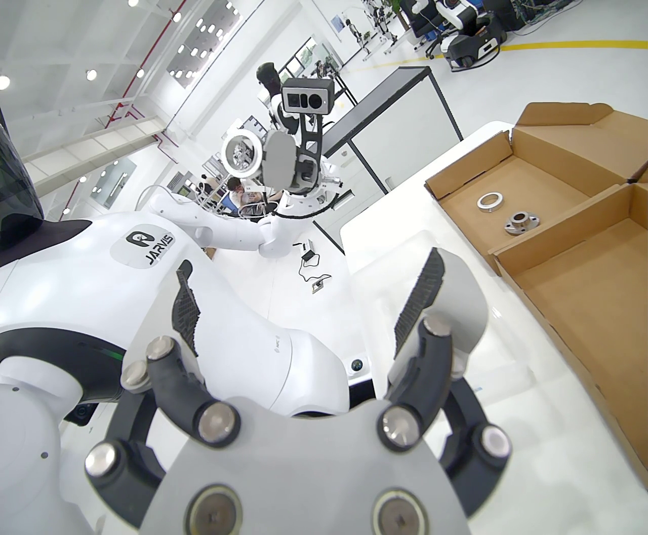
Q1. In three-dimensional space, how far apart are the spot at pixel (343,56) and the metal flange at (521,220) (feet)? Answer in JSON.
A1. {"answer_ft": 17.7}

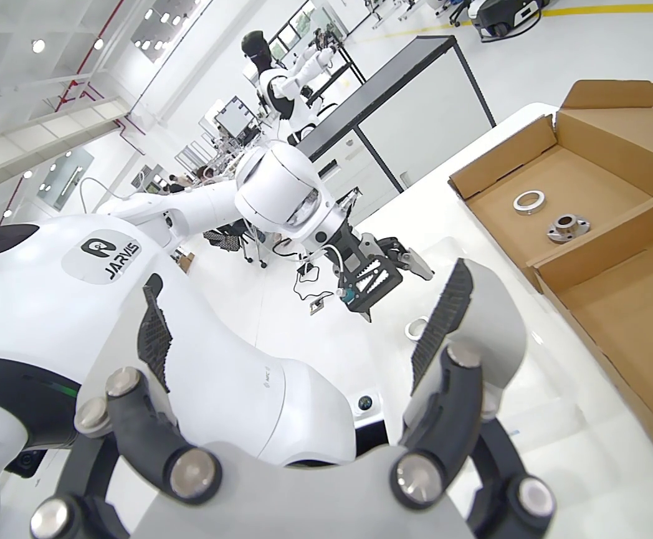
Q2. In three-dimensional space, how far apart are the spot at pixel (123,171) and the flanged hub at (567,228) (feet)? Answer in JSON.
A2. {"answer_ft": 22.0}

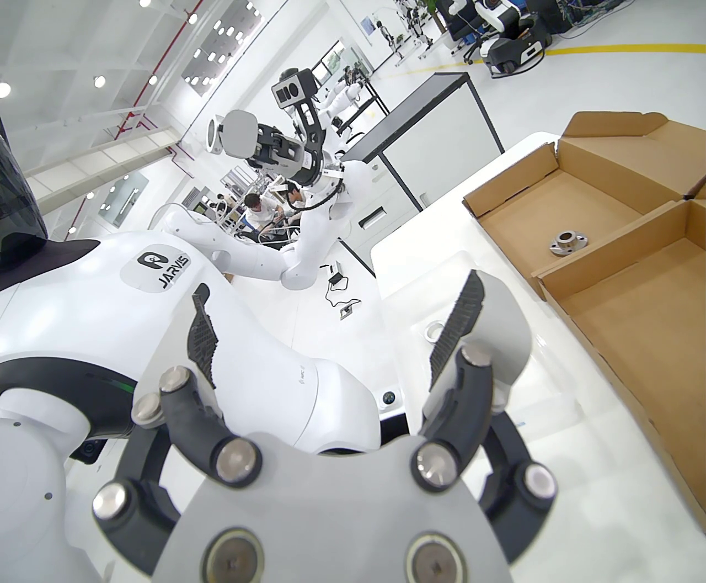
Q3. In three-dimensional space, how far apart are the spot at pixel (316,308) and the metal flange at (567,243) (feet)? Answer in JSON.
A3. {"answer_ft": 7.6}

